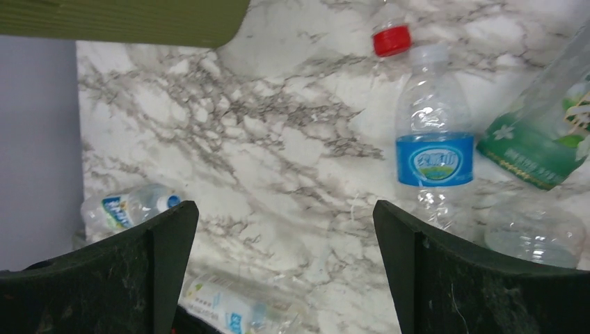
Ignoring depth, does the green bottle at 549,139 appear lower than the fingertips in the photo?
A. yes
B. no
B. no
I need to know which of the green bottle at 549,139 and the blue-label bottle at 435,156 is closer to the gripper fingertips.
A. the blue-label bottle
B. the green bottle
A. the blue-label bottle
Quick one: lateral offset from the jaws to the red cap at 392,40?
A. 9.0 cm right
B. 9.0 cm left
A. 9.0 cm right
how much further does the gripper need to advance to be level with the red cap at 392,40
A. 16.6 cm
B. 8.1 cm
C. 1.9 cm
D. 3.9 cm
A. 16.6 cm
